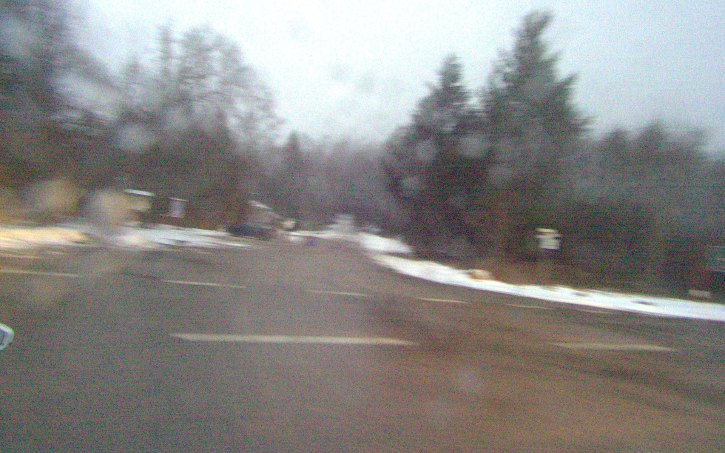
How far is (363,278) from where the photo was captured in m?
12.9

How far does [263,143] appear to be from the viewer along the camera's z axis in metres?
32.1

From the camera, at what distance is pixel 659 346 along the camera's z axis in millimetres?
7535

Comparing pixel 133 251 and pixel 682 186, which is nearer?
pixel 133 251

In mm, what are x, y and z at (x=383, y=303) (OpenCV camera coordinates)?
(437, 1443, 8370)

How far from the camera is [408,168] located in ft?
109

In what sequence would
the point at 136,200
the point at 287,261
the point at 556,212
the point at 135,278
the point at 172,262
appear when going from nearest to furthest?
the point at 135,278
the point at 172,262
the point at 287,261
the point at 136,200
the point at 556,212

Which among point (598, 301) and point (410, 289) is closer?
point (410, 289)

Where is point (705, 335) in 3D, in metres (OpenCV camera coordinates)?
(9.01, 2.51, 9.84)

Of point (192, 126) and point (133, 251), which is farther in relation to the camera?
point (192, 126)

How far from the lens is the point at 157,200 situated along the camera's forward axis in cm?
2517

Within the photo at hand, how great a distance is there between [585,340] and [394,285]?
5722mm

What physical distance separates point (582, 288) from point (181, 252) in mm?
19543

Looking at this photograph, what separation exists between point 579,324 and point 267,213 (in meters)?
30.4

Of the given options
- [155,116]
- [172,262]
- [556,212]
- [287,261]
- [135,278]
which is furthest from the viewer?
[556,212]

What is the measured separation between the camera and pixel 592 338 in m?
7.38

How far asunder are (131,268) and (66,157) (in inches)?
380

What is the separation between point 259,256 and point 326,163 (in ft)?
154

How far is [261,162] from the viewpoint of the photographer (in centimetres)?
3436

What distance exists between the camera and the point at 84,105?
17654 mm

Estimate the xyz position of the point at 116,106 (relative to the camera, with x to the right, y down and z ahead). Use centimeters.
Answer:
(-1374, -695, 2072)

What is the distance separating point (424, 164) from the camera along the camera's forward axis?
121 feet

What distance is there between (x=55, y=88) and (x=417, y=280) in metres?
17.8
